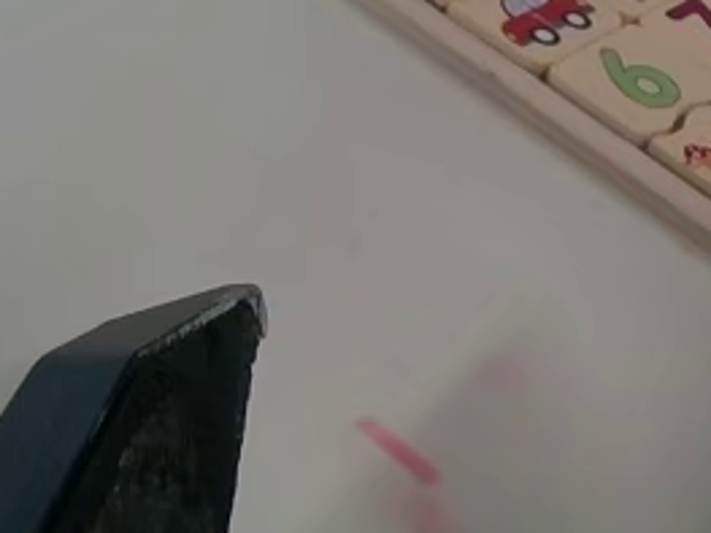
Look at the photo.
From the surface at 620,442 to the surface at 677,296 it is 3.6cm.
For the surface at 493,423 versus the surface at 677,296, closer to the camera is the surface at 493,423.
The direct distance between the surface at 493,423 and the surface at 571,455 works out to 1.3cm.
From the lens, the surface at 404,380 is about 16.1cm away.
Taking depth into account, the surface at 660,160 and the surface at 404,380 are 8.1cm apart.
